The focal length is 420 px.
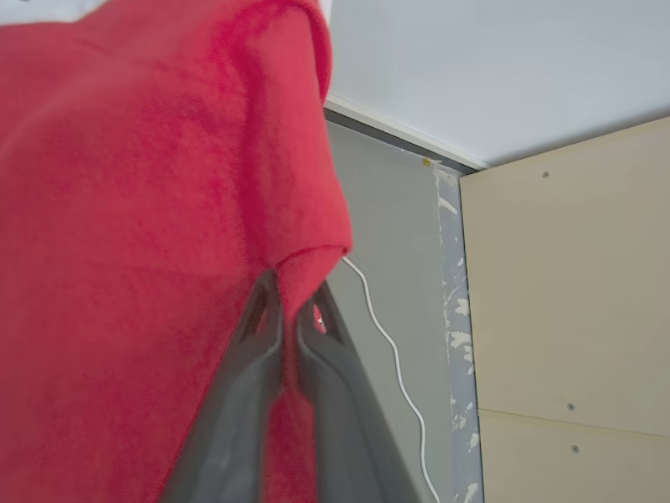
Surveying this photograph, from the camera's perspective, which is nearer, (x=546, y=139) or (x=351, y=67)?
(x=351, y=67)

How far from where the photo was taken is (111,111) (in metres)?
0.120

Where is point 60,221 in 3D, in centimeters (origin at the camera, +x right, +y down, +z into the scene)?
(-8.2, -0.9, 11.6)

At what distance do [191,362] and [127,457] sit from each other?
0.033m

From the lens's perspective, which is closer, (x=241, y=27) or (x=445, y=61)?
(x=241, y=27)

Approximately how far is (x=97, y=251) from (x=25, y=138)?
0.130 ft

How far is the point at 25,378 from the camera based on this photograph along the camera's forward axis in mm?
109

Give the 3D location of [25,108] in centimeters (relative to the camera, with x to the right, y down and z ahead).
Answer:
(-9.8, -4.6, 12.3)

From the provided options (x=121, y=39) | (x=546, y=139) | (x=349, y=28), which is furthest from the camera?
(x=546, y=139)

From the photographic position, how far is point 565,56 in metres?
0.647

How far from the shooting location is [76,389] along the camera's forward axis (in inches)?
4.39

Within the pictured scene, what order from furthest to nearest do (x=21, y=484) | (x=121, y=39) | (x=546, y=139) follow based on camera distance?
(x=546, y=139), (x=121, y=39), (x=21, y=484)

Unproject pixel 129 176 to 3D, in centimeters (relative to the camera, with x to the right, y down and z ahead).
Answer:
(-6.3, -2.3, 12.2)

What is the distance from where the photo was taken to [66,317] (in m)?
0.113

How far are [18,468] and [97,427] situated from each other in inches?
0.97

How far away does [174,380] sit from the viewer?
11.8 centimetres

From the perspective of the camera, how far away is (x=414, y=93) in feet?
2.367

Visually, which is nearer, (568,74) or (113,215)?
(113,215)

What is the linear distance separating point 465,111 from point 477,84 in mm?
78

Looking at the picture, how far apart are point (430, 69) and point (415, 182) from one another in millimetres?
320

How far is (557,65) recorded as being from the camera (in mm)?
664

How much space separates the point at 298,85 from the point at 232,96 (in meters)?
0.022

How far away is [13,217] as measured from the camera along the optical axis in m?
0.114
